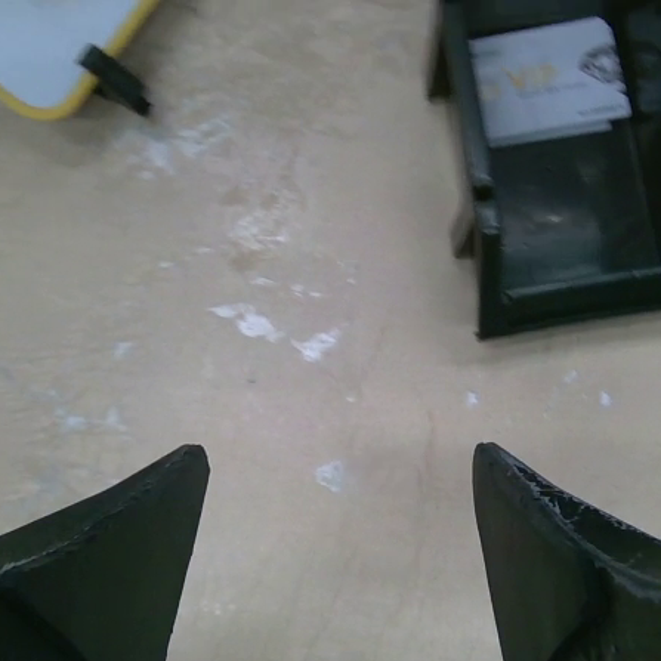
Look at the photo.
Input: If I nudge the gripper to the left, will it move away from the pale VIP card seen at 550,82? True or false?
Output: True
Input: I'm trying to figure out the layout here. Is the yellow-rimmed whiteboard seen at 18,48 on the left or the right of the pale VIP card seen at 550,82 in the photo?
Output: left
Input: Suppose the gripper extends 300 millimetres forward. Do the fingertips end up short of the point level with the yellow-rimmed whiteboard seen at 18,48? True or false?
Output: False
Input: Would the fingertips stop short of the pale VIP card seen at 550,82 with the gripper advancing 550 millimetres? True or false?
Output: False
